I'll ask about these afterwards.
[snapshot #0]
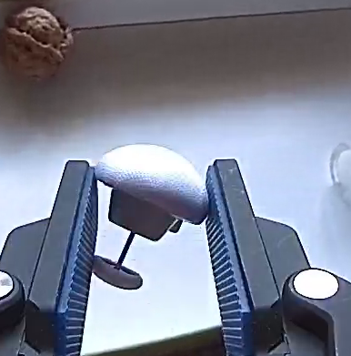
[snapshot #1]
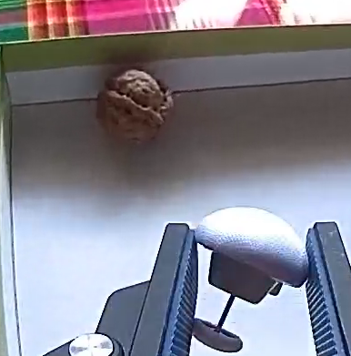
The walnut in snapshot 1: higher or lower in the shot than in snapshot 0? lower
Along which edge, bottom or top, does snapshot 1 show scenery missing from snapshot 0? top
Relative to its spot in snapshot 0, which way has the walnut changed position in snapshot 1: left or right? right
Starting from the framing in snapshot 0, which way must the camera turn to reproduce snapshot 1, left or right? left
